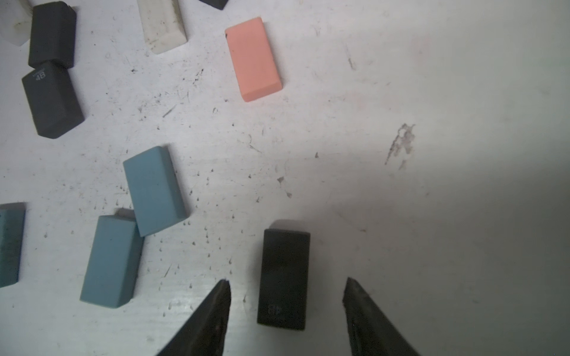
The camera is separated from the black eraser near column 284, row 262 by 10.5 cm.
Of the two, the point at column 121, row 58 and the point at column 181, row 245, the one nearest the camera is the point at column 181, row 245.
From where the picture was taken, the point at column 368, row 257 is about 10.9 cm away.
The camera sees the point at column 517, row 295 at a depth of 10.0 cm.
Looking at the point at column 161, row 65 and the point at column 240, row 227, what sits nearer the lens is the point at column 240, row 227.
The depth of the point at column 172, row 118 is 13.3 cm.
